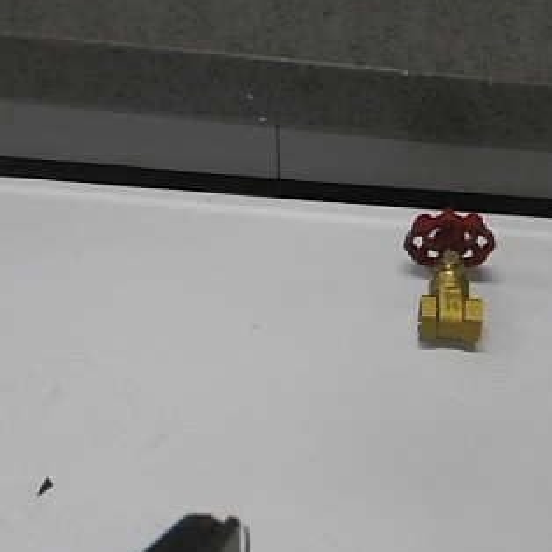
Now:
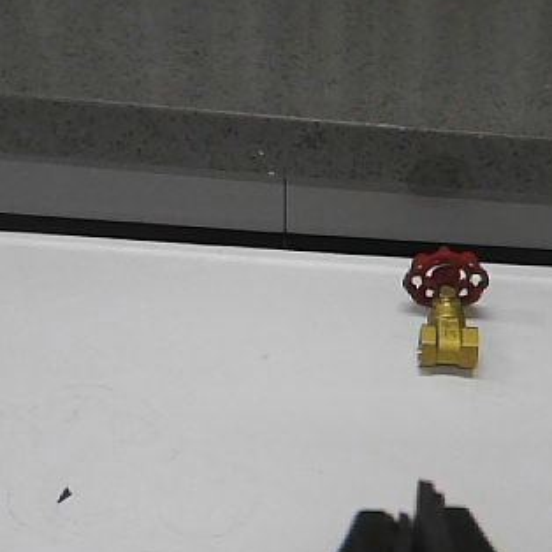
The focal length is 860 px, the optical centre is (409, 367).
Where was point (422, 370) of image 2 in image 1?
[422, 343]
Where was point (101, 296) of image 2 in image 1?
[81, 253]
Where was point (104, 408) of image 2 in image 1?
[86, 387]
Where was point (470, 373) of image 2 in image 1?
[472, 347]
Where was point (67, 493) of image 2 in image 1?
[48, 483]
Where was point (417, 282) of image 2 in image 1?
[418, 242]
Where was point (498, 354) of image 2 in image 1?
[503, 323]
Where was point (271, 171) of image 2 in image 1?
[262, 116]
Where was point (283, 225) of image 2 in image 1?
[276, 171]
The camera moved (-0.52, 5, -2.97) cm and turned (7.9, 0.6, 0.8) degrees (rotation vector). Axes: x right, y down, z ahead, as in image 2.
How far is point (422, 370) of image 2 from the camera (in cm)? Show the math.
Same point in image 1: (422, 343)
Lens distortion: small
Without the rotation = (422, 343) rotated by (-7.9, -0.6, -0.8) degrees = (414, 462)
Parallax in y = 462 - 370 = 92 px
Pixels from centre = 462 - 367 = 95 px
Depth = (focal length × move down - pixels from centre × move ahead) / parallax = (860 × 5 - 95 × (-2.97)) / 92 = (4300 - (-282.15)) / 92 = 4582.15 / 92 = 49.8 cm
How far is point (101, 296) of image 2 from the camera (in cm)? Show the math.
Same point in image 1: (81, 253)
Lens distortion: small
Without the rotation = (81, 253) rotated by (-7.9, -0.6, -0.8) degrees = (73, 377)
Parallax in y = 377 - 296 = 81 px
Pixels from centre = 377 - 367 = 10 px
Depth = (focal length × move down - pixels from centre × move ahead) / parallax = (860 × 5 - 10 × (-2.97)) / 81 = (4300 - (-29.7)) / 81 = 4329.7 / 81 = 53.5 cm
